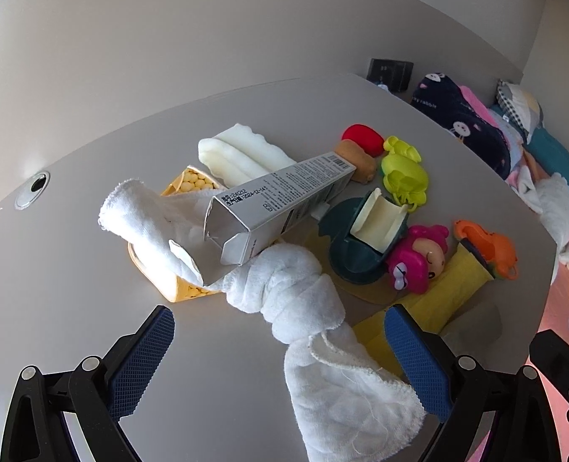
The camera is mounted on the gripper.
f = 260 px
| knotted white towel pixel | 292,285 |
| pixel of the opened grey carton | 280,202 |
